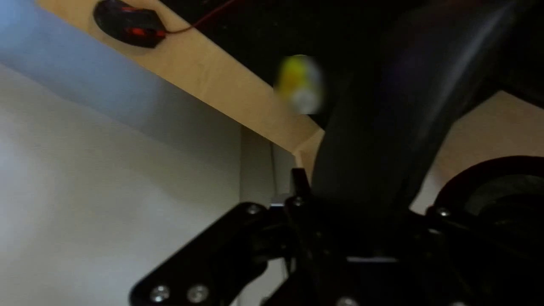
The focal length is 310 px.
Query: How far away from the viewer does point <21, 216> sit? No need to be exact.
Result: 63 cm
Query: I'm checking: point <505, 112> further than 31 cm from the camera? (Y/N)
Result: Y
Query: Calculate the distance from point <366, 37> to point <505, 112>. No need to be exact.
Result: 35 cm
